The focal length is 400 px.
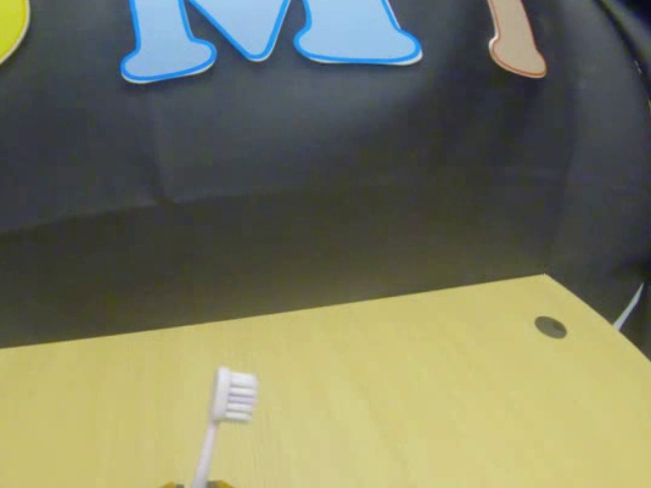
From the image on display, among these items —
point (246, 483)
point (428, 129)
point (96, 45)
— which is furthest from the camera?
point (428, 129)

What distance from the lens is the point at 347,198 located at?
1.592ft

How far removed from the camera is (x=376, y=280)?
553 mm

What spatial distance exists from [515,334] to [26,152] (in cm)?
66.9

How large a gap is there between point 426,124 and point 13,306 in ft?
2.06

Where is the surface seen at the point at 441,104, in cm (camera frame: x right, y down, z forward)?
(16.2, -20.7, 46.8)

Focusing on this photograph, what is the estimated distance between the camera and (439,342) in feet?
1.50

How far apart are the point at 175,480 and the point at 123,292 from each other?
29.9 centimetres

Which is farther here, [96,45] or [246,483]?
[96,45]

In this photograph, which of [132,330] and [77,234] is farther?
[132,330]

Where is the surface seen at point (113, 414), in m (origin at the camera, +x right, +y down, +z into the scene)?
(-0.201, 0.188, 0.305)

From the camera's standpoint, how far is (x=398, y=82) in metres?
0.44

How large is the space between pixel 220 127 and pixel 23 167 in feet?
0.80

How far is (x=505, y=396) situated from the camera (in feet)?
1.21

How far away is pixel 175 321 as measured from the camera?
493mm

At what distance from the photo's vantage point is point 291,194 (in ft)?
1.52

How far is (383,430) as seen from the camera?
1.052 feet

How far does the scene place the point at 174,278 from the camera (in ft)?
1.53

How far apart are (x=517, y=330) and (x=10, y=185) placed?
0.69 m

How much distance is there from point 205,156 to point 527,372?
46.6 cm

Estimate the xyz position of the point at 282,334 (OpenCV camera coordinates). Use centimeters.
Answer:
(-5.0, 12.4, 46.3)

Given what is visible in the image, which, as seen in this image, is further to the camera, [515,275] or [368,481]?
[515,275]

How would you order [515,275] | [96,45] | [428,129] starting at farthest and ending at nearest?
[515,275] > [428,129] > [96,45]
